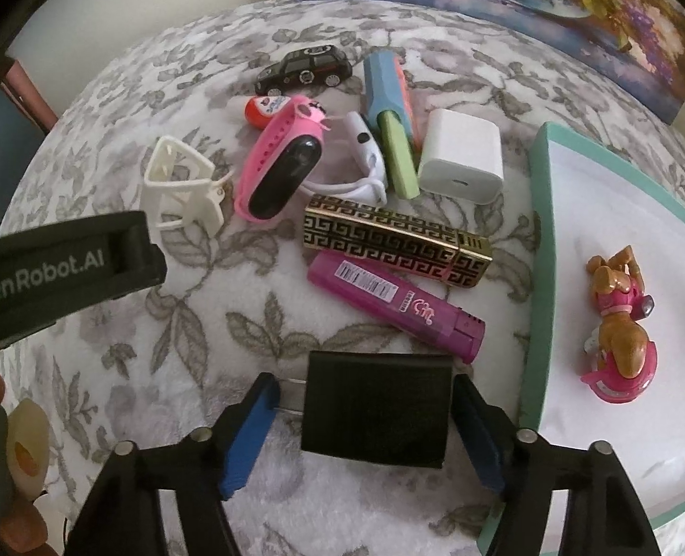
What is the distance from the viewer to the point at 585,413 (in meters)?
0.10

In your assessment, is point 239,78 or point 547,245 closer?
point 547,245

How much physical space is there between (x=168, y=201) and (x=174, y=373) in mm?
108

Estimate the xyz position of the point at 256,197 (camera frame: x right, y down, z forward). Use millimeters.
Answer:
(-38, -36, 120)

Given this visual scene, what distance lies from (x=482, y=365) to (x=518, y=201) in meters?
0.09

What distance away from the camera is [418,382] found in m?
0.09

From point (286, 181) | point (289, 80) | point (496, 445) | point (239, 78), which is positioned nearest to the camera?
point (496, 445)

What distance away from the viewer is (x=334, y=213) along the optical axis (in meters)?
0.11

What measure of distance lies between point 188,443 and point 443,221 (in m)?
0.14

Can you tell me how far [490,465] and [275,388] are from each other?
0.284 ft

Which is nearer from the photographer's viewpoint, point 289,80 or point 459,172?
point 459,172

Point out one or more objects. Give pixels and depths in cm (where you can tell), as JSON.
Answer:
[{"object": "red tube", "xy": [265, 107], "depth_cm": 15.3}, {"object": "teal-rimmed white tray", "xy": [543, 251], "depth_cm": 11.0}, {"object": "flower painting", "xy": [543, 4]}, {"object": "gold patterned lighter", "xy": [393, 245], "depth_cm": 11.6}, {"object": "white clip", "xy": [181, 188], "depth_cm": 11.3}, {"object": "black charger", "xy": [379, 405], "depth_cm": 9.0}]

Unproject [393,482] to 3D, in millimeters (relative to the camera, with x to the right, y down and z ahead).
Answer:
(21, 88, 101)

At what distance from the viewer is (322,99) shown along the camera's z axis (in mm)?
175

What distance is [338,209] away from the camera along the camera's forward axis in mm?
116

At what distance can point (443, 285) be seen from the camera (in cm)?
12.7

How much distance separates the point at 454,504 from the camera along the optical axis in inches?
3.68

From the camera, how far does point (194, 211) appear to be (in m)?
0.15
